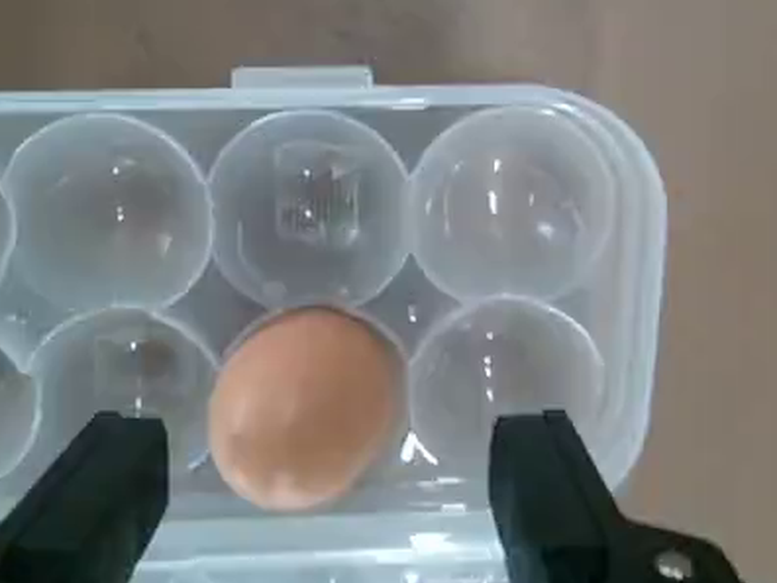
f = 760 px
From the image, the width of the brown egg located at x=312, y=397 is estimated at 5 centimetres.
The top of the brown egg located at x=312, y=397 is 5 centimetres above the table.
